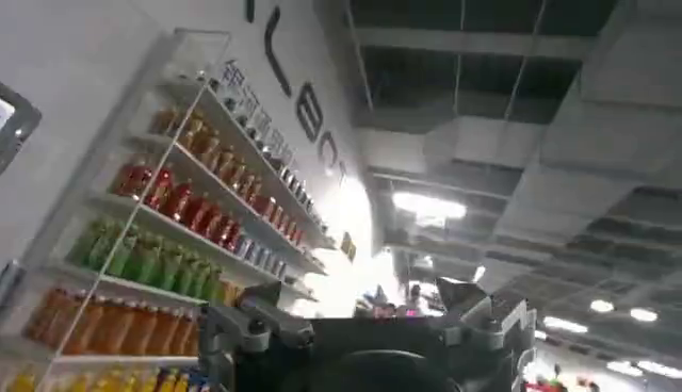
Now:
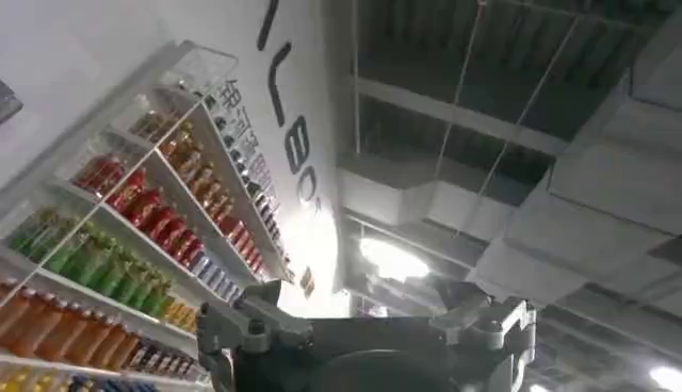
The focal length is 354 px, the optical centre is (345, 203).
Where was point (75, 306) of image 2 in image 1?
[142, 304]
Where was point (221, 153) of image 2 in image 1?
[237, 135]
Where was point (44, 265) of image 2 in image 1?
[105, 272]
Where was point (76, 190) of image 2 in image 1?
[114, 198]
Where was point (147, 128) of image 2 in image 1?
[161, 124]
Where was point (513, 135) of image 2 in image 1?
[530, 49]
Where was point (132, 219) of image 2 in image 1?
[171, 215]
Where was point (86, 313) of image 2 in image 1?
[154, 309]
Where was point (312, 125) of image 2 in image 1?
[320, 88]
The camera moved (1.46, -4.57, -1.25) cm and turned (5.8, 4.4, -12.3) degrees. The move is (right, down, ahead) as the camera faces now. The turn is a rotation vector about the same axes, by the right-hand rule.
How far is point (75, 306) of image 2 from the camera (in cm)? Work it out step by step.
Match in image 1: (142, 304)
Lens distortion: small
Corrected for the turn = (142, 304) rotated by (-5.8, -4.4, 12.3) degrees = (75, 297)
Parallax in y = 297 − 306 = -9 px, too small to triangulate
Depth by eye ≈ 166.2 cm
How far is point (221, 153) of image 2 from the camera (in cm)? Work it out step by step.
Match in image 1: (237, 135)
Lens distortion: small
Corrected for the turn = (237, 135) rotated by (-5.8, -4.4, 12.3) degrees = (222, 146)
Parallax in y = 146 − 153 = -7 px, too small to triangulate
Depth by eye ≈ 198.1 cm
